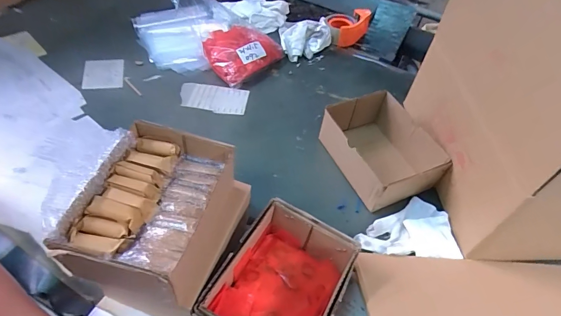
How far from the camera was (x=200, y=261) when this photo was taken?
479 mm

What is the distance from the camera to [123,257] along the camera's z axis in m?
0.39

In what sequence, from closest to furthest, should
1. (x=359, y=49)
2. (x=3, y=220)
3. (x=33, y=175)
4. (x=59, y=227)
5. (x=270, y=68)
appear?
1. (x=59, y=227)
2. (x=3, y=220)
3. (x=33, y=175)
4. (x=270, y=68)
5. (x=359, y=49)

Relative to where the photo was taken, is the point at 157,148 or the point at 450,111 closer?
the point at 157,148

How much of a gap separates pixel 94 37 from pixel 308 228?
81.5cm

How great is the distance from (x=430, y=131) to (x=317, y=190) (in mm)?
257

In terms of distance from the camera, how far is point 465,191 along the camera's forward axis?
60.7 cm

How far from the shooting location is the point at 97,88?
79.4 cm

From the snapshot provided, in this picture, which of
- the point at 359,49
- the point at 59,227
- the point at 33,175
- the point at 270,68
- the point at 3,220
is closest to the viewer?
the point at 59,227

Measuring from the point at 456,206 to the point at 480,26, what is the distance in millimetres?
306

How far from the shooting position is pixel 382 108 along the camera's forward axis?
0.71 m

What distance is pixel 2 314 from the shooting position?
1.014 ft

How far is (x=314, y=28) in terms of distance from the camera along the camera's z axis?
0.93 m

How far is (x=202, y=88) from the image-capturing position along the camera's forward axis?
84.5 centimetres

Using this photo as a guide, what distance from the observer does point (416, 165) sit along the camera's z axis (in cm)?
67.5

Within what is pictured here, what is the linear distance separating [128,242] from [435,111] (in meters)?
0.61

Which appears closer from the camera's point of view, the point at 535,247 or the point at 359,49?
the point at 535,247

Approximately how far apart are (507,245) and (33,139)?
86.1cm

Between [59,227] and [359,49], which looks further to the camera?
[359,49]

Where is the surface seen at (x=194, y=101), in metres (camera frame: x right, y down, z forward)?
(-0.190, -0.125, 0.796)

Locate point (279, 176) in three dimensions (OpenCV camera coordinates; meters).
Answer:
(-0.001, 0.036, 0.693)

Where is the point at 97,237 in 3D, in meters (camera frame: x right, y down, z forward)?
(-0.207, 0.090, 0.405)

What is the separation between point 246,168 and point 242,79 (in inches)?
9.85
